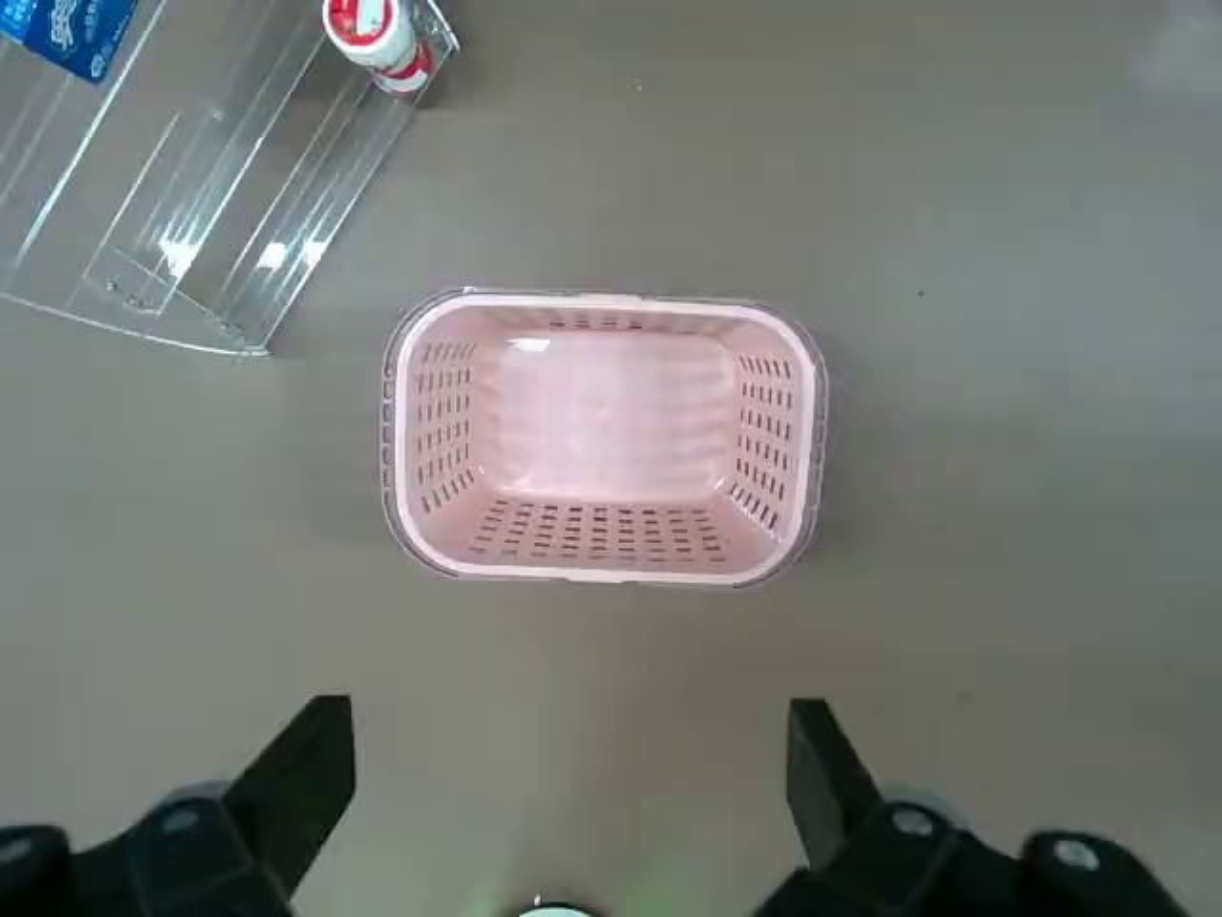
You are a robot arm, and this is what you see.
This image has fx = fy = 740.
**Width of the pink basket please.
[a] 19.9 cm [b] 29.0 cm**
[a]

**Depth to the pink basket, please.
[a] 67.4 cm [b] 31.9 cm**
[a]

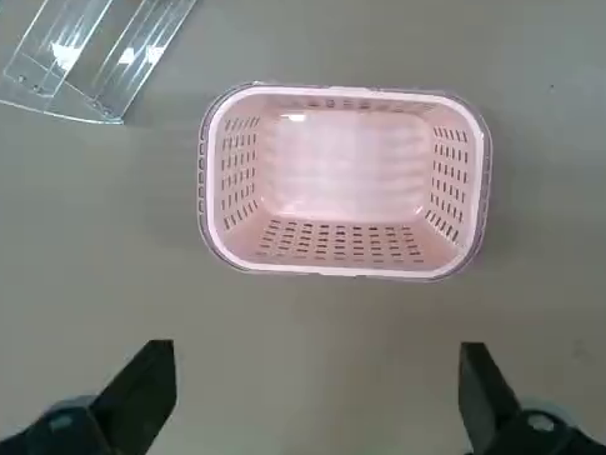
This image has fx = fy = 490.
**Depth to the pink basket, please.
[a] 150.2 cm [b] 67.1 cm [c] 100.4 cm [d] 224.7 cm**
[b]

